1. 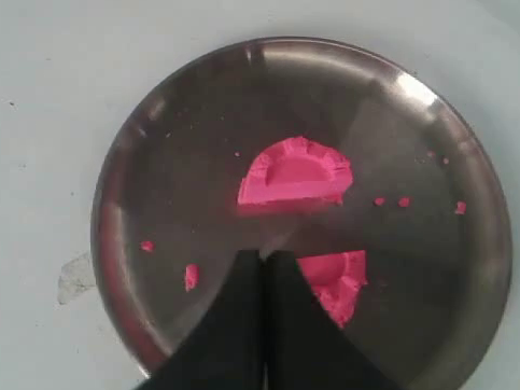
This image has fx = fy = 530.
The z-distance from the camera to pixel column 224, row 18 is 39.1 centimeters.
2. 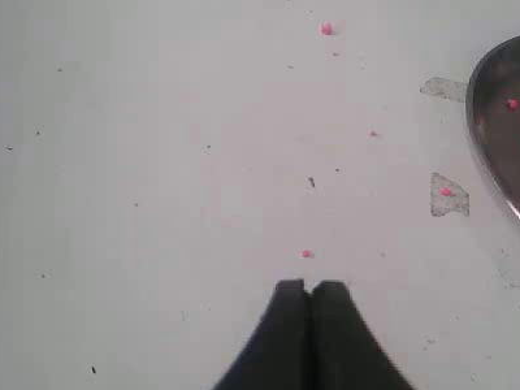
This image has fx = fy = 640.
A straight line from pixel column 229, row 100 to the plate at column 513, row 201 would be 15.8 centimeters long.
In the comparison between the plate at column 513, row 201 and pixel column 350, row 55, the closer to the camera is the plate at column 513, row 201.
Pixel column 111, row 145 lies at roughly 31.5 centimeters from the camera.
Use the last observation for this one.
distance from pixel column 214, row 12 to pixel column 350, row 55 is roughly 9.1 centimeters
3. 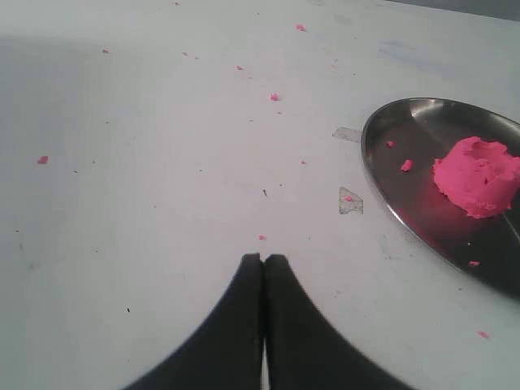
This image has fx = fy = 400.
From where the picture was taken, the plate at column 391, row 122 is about 41.8 centimeters away.
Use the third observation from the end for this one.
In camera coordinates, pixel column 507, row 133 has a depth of 38.4 centimeters.
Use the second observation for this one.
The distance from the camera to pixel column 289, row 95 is 36.0 centimeters.
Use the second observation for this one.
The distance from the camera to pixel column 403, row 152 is 34.2 centimeters.
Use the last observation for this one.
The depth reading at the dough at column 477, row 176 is 33.0 centimeters.
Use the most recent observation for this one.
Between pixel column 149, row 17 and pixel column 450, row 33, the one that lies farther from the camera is pixel column 450, row 33.
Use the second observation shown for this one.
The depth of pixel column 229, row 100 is 35.0 centimeters.
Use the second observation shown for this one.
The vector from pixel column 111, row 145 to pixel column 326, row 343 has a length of 24.1 centimeters.
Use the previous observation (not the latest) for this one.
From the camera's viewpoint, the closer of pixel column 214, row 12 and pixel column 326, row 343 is pixel column 326, row 343.
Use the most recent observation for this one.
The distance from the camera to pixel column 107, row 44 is 43.2 centimeters.
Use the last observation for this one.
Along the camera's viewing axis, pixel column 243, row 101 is 40.4 centimeters out.
